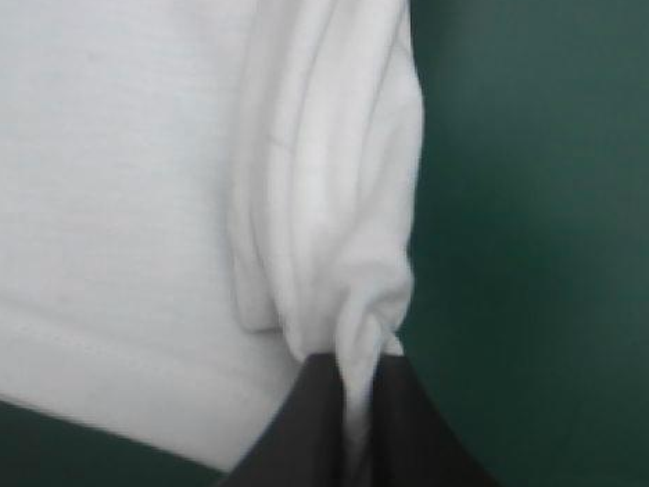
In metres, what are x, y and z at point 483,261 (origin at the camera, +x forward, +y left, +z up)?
(0.223, -0.052, -0.006)

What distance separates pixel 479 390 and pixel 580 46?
11.5 centimetres

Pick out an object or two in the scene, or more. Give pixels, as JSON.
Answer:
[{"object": "T-shirt", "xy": [74, 147]}]

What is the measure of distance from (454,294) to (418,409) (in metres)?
0.13

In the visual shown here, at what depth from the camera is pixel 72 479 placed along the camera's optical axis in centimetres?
25.8

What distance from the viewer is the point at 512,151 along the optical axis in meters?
0.22

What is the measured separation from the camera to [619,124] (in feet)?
0.69

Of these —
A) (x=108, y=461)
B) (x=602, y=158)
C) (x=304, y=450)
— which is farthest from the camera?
(x=108, y=461)

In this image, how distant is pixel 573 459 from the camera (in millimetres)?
223

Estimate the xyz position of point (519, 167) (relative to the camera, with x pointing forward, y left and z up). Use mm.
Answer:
(218, -63, 25)

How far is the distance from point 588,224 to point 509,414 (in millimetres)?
67

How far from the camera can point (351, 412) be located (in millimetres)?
107

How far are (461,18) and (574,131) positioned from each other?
0.167 ft

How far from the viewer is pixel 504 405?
0.740ft

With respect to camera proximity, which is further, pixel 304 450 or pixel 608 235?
pixel 608 235

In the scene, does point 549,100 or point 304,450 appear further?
point 549,100

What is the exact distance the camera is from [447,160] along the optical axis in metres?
0.22

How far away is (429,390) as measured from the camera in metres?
0.23
